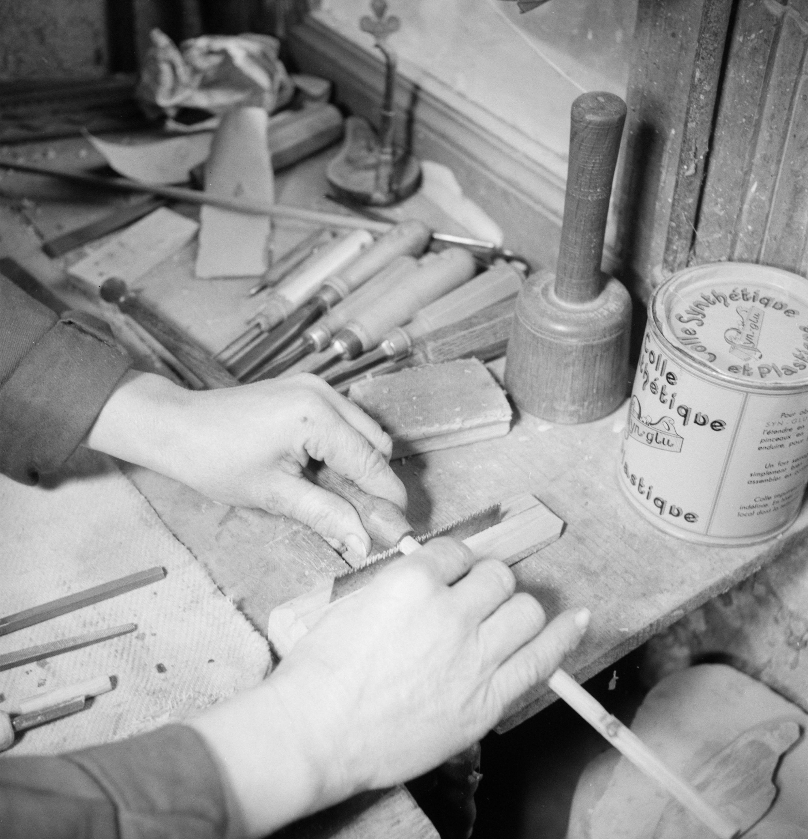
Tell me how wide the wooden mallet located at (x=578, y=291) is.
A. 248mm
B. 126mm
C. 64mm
C
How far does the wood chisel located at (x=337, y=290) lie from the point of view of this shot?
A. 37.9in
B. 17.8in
A
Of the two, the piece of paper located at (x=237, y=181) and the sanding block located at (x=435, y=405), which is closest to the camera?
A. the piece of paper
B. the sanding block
B
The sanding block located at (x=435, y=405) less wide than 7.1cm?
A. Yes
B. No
A
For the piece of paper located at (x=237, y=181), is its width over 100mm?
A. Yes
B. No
B
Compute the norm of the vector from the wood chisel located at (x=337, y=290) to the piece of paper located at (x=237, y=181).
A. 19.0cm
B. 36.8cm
A
